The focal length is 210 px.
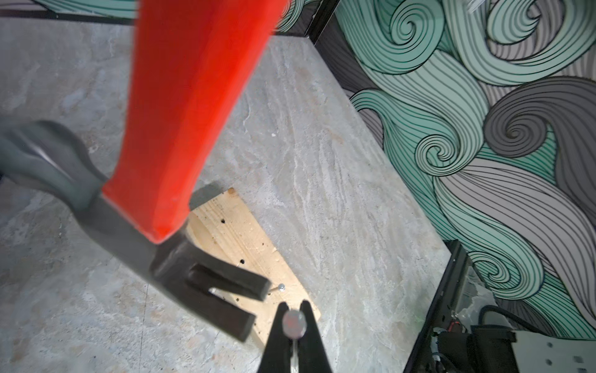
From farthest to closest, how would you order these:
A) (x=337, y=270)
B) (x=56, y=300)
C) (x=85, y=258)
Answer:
(x=337, y=270) → (x=85, y=258) → (x=56, y=300)

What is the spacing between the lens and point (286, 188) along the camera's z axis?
38.2cm

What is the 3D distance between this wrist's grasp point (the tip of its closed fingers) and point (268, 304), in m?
0.18

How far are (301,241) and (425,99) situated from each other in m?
0.49

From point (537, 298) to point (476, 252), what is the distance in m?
0.15

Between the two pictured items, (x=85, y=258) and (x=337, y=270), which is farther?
(x=337, y=270)

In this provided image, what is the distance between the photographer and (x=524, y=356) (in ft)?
0.91

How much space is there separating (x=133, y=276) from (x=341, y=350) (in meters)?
0.30

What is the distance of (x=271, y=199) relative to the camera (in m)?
0.36

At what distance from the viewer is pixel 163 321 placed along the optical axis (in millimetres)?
231

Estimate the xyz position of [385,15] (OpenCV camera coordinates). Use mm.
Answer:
(235, -423, 539)

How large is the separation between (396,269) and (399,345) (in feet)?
0.42

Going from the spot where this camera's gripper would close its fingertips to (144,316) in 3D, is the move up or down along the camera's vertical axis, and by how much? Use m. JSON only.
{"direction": "down", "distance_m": 0.077}

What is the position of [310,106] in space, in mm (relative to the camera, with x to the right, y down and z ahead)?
(40, -189, 505)

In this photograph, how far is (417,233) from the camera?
0.53 meters

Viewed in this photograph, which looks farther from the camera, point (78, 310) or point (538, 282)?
point (538, 282)

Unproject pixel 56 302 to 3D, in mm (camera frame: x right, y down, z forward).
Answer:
(-228, 101, 200)

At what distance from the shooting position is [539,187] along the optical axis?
465 millimetres

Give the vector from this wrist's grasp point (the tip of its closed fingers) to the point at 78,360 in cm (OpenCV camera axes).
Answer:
(-20.0, 9.7, 9.7)

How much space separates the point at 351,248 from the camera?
0.40 metres

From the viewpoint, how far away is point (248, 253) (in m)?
0.26

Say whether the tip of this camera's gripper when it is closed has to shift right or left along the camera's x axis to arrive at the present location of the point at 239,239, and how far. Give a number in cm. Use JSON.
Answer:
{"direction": "left", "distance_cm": 6.9}

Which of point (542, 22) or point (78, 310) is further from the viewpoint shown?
point (542, 22)

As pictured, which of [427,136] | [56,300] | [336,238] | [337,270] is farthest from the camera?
[427,136]

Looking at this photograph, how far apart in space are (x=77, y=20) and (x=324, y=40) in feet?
1.92

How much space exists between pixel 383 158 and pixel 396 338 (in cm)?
39.3

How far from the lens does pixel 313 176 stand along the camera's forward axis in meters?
0.42
